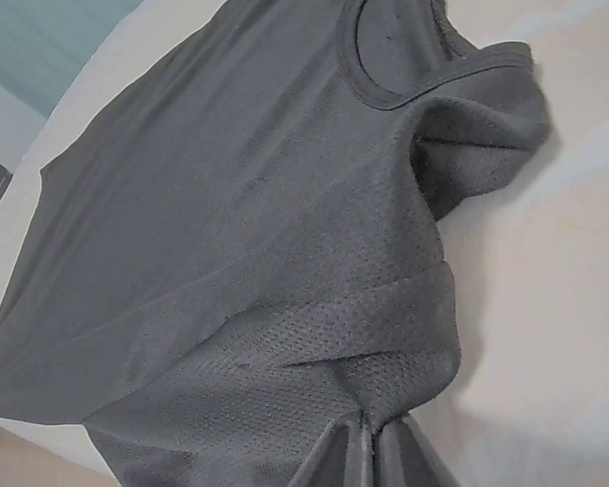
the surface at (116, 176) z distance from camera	31.1 cm.
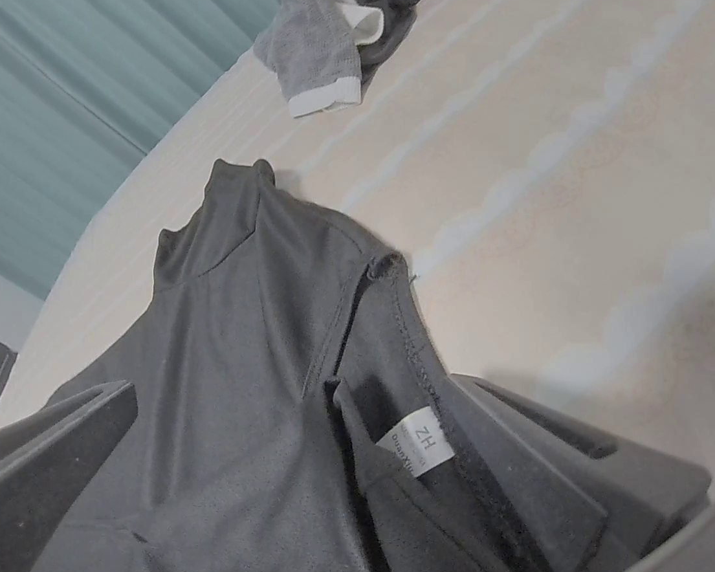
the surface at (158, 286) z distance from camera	29.3 cm.
